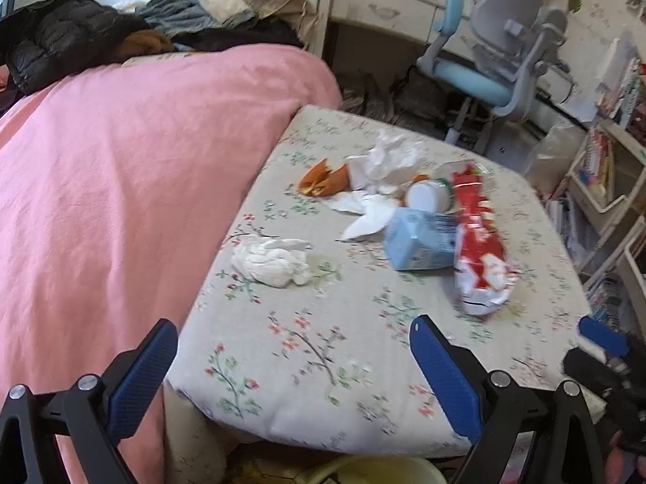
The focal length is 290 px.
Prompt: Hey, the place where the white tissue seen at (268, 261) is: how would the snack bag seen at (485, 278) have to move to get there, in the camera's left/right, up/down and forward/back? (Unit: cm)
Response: 17.8 cm to the left, 1.5 cm up and 1.9 cm forward

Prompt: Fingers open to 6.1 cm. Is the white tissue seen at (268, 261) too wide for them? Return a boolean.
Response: False

